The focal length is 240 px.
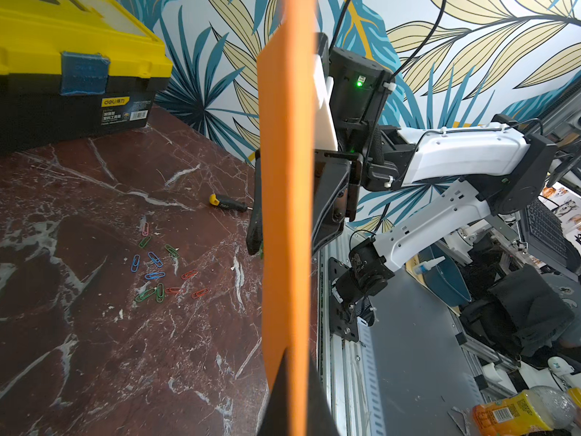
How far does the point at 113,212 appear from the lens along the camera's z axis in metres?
0.399

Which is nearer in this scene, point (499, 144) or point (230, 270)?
point (499, 144)

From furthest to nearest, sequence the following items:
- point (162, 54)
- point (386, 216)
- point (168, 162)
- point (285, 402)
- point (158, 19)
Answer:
point (386, 216) → point (158, 19) → point (168, 162) → point (162, 54) → point (285, 402)

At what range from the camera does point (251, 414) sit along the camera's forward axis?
1.070ft

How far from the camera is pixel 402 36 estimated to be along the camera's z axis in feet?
1.814

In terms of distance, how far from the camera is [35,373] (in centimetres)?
24.7

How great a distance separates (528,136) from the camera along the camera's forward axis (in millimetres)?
331

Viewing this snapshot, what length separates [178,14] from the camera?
1.924 feet

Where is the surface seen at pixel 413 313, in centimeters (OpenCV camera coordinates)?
(36.5, 26.3, 71.3)

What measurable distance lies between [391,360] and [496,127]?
0.465 meters

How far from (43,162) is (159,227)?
0.621 ft

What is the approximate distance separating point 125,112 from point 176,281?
0.340 meters

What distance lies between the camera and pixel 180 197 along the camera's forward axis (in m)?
0.501

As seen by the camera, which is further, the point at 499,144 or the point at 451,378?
the point at 451,378

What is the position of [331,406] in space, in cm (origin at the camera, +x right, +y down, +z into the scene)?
(6.6, 28.4, 39.3)

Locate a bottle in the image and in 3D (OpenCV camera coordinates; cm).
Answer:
[521, 411], at (47.2, 36.8, 48.7)

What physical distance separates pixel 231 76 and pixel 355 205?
0.567 metres

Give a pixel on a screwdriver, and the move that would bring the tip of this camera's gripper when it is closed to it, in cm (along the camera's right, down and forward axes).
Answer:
[228,202], offset (-13.9, -8.3, 44.6)

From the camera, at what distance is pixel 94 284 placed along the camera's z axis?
12.66 inches
